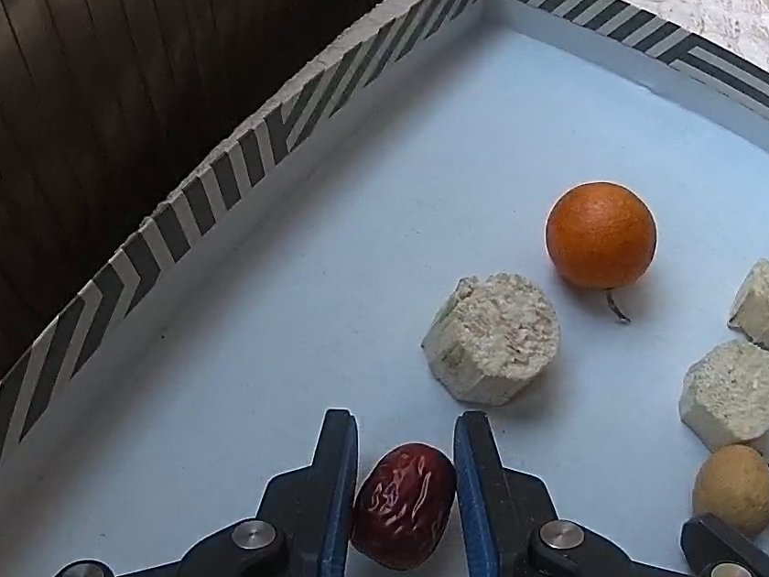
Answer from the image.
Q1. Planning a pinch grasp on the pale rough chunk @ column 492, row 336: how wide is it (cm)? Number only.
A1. 3.5

